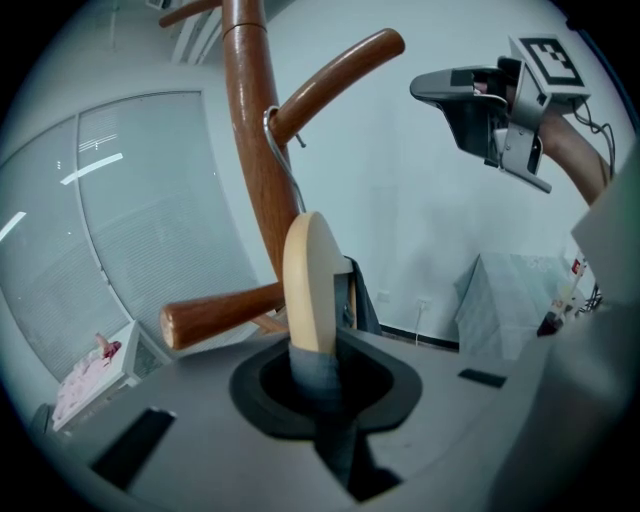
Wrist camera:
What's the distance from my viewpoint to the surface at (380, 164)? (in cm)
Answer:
Around 58.8 cm.
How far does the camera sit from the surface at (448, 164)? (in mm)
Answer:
About 442 mm.
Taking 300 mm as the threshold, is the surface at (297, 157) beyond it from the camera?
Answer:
Yes.
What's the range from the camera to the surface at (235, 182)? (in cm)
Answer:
About 104.6 cm from the camera.
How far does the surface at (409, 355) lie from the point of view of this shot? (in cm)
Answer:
It's about 6.2 cm away.
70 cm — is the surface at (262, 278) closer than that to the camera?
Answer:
No.
